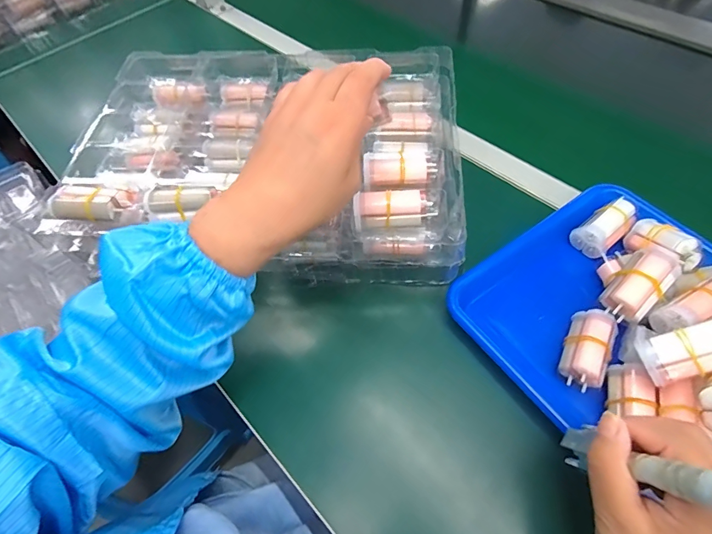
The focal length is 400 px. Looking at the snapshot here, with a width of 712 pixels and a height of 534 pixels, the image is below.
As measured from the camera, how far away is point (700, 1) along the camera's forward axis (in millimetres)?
1003

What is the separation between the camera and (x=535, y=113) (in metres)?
1.690

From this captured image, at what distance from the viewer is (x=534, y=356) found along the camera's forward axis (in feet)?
1.221

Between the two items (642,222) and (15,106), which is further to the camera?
(15,106)

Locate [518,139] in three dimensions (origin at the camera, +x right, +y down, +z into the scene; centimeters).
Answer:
(72.3, -56.7, 177.5)

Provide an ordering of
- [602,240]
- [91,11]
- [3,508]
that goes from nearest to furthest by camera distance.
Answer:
[3,508]
[602,240]
[91,11]

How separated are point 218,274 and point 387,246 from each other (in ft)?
0.596

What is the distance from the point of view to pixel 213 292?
25.9 centimetres

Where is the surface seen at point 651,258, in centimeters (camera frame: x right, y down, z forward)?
(25.2, -0.7, 34.0)

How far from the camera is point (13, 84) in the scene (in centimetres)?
75.8

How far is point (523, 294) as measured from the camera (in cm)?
40.9

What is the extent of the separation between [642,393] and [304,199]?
0.304 m

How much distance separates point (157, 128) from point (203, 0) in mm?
470

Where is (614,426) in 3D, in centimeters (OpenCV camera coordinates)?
(15.5, 9.6, 23.9)

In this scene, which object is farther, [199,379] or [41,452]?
[199,379]

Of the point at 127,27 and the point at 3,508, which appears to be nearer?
the point at 3,508

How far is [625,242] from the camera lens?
41.4 cm

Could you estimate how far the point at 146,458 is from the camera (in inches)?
33.85

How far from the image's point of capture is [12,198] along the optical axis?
0.680 metres

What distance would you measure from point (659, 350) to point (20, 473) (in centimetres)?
41.7

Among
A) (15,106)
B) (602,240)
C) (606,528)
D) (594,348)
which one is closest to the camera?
(606,528)

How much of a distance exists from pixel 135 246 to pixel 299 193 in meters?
0.118

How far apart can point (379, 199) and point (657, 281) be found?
0.793ft
